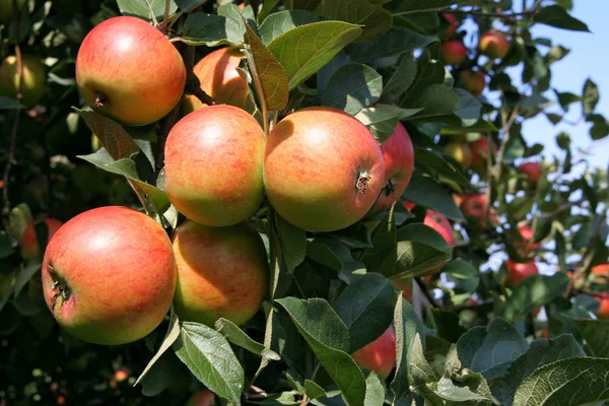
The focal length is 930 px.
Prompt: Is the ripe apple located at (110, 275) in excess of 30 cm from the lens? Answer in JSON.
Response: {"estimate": true}

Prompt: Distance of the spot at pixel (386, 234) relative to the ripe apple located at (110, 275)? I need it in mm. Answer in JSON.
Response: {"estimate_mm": 200}

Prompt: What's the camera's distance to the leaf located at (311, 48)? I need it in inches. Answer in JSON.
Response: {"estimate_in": 21.1}

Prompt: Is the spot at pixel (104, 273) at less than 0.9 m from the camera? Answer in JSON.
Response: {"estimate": true}

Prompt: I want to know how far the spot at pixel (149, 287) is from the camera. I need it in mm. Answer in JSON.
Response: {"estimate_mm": 535}

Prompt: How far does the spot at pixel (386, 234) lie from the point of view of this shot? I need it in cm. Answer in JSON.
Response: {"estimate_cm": 63.9}

